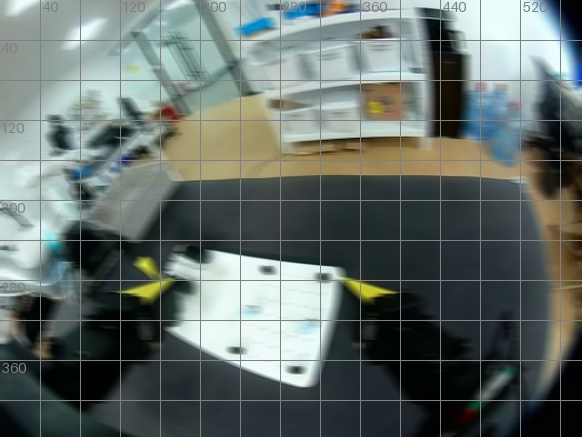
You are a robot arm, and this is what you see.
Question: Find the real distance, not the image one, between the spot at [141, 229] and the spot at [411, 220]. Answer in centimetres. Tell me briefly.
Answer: Around 58 cm, point to point.

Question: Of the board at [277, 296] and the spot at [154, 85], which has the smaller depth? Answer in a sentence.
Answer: The board at [277, 296] is the nearer one.

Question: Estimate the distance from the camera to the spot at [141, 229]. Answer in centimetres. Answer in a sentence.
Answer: Its depth is about 46 cm.

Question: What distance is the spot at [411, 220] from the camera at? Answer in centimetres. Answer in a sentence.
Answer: I'd estimate 29 cm.

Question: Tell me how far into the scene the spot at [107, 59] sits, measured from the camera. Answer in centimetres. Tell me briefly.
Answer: 251 cm or so.

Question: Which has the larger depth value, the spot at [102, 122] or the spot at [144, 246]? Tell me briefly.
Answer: Looks like the spot at [102, 122].

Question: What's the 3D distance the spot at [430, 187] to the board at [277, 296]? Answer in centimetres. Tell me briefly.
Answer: Somewhere around 29 cm.

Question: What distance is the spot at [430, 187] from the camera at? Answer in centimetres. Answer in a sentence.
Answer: I'd say 31 cm.

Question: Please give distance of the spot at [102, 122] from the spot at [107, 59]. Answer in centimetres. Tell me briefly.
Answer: Straight line: 154 cm.

